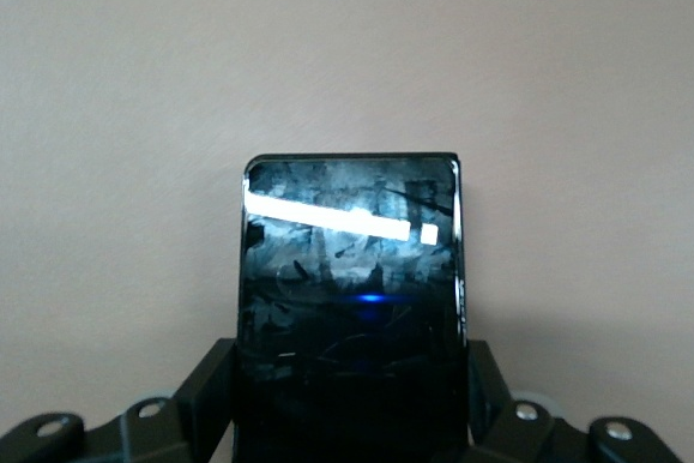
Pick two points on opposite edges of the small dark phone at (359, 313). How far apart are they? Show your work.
Actual size ≈ 7.2 cm
Edge pixels: (239, 315), (464, 313)
Size in pixels = sqrt((464 - 239)^2 + (315 - 313)^2) = 225 px
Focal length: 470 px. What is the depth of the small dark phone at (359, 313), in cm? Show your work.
Depth = focal length * actual size / size in pixels = 470 * 7.2 / 225 = 15.0 cm
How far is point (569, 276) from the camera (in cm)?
18.7
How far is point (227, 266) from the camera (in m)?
0.183
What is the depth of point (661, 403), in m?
0.183
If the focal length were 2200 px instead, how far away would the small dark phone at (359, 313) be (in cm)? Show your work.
Depth = focal length * actual size / size in pixels = 2200 * 7.2 / 225 = 70.4 cm
